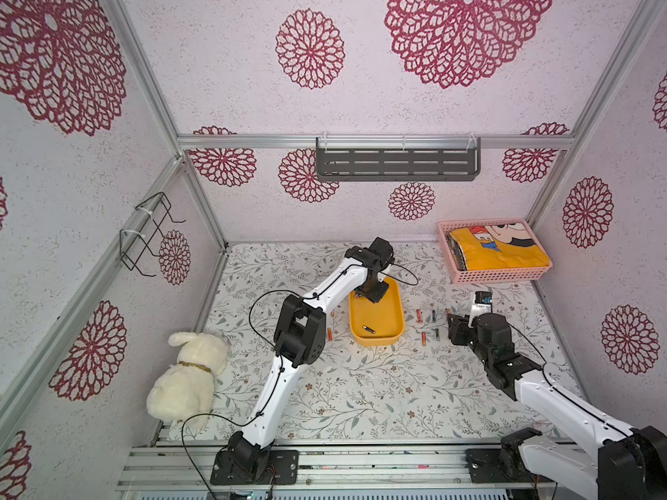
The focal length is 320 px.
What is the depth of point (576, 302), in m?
1.002
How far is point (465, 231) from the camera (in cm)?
116.9
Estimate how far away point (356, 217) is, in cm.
121.1
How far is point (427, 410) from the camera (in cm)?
84.2
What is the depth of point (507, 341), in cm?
65.6
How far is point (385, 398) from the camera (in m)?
0.865
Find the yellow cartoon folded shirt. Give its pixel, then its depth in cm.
(496, 246), 113.2 cm
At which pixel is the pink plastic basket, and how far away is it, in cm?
(476, 250), 109.1 cm
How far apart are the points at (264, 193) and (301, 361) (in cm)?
69.7
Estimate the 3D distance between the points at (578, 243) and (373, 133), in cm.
71.6
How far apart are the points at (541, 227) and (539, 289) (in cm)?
22.6
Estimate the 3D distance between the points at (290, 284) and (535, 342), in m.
0.818
